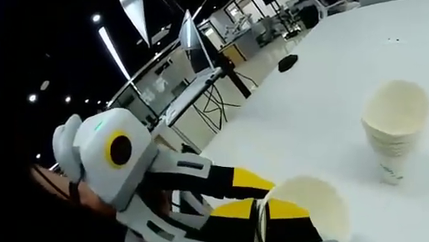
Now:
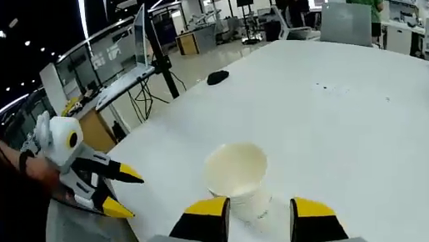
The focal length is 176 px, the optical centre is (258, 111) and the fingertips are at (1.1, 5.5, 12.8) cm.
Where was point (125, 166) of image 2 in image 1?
[240, 171]
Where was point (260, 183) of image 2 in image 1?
[424, 124]
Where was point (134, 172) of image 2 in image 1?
[256, 178]
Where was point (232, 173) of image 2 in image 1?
[396, 115]
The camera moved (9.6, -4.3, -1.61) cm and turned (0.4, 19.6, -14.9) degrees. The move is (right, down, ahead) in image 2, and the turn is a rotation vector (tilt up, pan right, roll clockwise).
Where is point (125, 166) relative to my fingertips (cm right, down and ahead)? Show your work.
In image 1: (240, 171)
Lens distortion: too large to triangulate
Depth by eye ≈ 22.8 cm
Right of the camera ≈ -23.1 cm
Down from the camera ≈ 9.5 cm
Offset = (right, down, depth) - fingertips = (-23.1, 9.5, 22.8) - (1.1, 5.5, 12.8) = (-24.2, 4.0, 10.0) cm
Between the fingers? no
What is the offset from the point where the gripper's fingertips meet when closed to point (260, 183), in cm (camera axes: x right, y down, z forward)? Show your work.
In image 1: (424, 124)
Lens distortion: too large to triangulate
Depth by eye ≈ 16.9 cm
Right of the camera ≈ 0.2 cm
Down from the camera ≈ 7.3 cm
Offset = (right, down, depth) - fingertips = (0.2, 7.3, 16.9) - (1.1, 5.5, 12.8) = (-0.9, 1.8, 4.1) cm
Between the fingers? no
